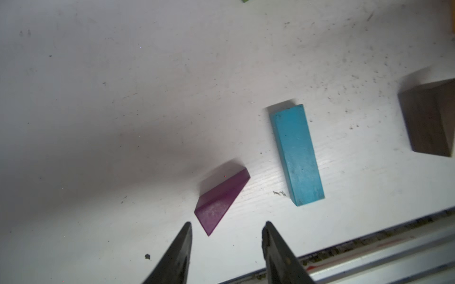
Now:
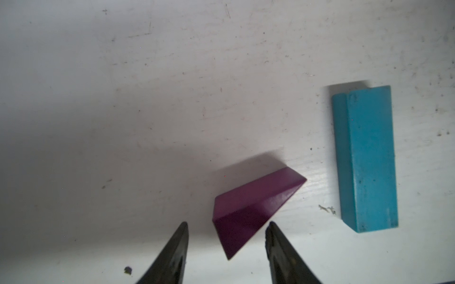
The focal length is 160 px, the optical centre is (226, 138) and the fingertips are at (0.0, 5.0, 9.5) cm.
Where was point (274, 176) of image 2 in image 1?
[236, 176]
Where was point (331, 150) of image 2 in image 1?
[275, 152]
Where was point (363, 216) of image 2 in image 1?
[299, 194]
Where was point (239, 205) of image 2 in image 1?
[211, 199]
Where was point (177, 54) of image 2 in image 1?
[157, 104]
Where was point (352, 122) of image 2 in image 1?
[280, 133]
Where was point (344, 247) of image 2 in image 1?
[295, 218]
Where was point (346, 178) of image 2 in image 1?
[285, 170]
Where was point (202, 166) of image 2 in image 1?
[187, 177]
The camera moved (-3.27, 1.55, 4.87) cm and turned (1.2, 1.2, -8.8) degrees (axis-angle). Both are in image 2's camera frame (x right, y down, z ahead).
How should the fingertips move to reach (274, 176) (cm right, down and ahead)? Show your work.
In image 1: (236, 176)
Lens distortion: small
Without the rotation = (236, 176) rotated by (-1.2, -1.2, 8.8) degrees = (226, 180)
Parallax in x = 226 - 274 = -48 px
Pixels from centre = 226 - 226 = 0 px
Depth = (focal length * move right - pixels from centre * move ahead) / parallax = (160 * (-3.27) - 0 * 4.87) / (-48) = (-523.2 - 0) / (-48) = -523.2 / (-48) = 10.9 cm
Right of the camera ~ 3.3 cm
Down from the camera ~ 2.4 cm
From the fingertips = (right, down, depth) - fingertips = (3.3, 2.4, 10.9) - (0.0, 5.0, 9.5) = (3.3, -2.6, 1.4) cm
Between the fingers? no
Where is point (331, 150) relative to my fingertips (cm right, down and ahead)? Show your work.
In image 1: (275, 152)
Lens distortion: small
Without the rotation = (275, 152) rotated by (-1.2, -1.2, 8.8) degrees = (269, 162)
Parallax in x = 269 - 331 = -62 px
Pixels from centre = 269 - 226 = 43 px
Depth = (focal length * move right - pixels from centre * move ahead) / parallax = (160 * (-3.27) - 43 * 4.87) / (-62) = (-523.2 - 209.41) / (-62) = -732.61 / (-62) = 11.8 cm
Right of the camera = (x - centre x) * depth / focal length = (331 - 226) * 11.8 / 160 = 7.7 cm
Down from the camera = (y - centre y) * depth / focal length = (150 - 138) * 11.8 / 160 = 0.9 cm
From the fingertips = (right, down, depth) - fingertips = (7.7, 0.9, 11.8) - (0.0, 5.0, 9.5) = (7.7, -4.1, 2.3) cm
Between the fingers? no
